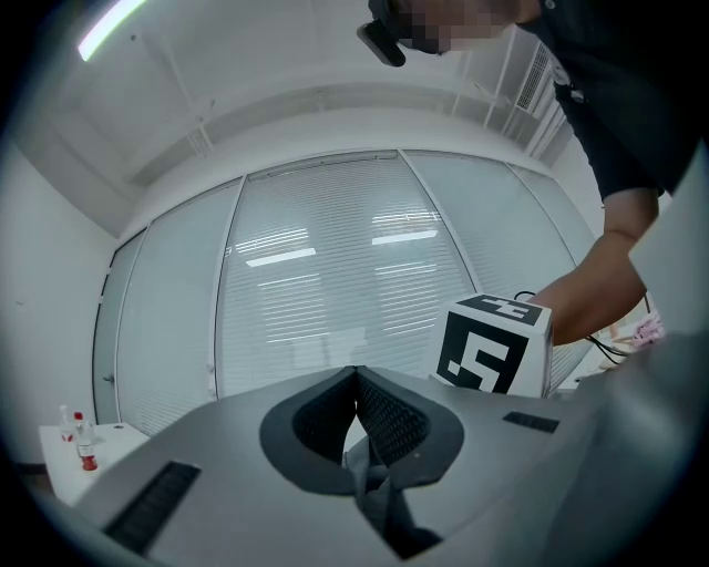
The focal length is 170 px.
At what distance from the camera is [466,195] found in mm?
815

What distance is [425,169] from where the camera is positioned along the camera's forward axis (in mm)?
904

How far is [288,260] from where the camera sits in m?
0.686

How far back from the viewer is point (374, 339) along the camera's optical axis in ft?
1.837

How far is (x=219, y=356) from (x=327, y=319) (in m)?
0.479

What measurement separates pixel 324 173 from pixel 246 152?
3.056 feet

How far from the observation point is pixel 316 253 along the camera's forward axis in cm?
69.5

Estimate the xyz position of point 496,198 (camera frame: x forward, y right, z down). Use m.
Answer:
(0.818, 0.913, -0.558)

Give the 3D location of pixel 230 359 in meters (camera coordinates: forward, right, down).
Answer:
(0.537, -0.489, 0.294)

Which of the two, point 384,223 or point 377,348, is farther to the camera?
point 384,223

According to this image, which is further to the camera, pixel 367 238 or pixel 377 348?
pixel 367 238

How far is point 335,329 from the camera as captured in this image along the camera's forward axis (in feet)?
1.895

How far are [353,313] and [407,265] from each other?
0.290 m

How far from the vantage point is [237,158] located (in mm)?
1058

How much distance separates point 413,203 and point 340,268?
0.521 m

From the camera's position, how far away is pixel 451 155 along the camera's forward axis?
1006 mm

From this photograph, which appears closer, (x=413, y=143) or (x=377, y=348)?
(x=377, y=348)
